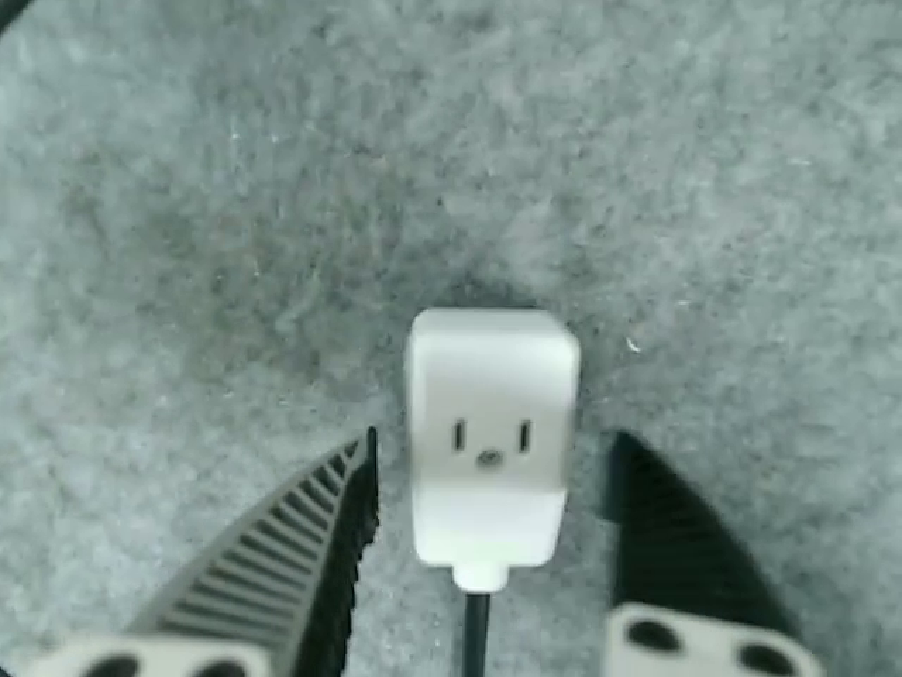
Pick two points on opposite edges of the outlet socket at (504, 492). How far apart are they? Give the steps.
True size: about 2.7 cm
Endpoints: (412, 492), (565, 492)
Apparent size = 565 - 412 = 153 px
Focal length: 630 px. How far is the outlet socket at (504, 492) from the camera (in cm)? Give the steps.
Depth = focal length * true size / apparent size = 630 * 2.7 / 153 = 11.1 cm
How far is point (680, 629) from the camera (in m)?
0.073
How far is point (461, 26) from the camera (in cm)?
11.5
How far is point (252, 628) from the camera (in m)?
0.077
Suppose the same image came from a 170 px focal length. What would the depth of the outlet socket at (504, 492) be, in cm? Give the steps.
Depth = focal length * true size / apparent size = 170 * 2.7 / 153 = 3.0 cm
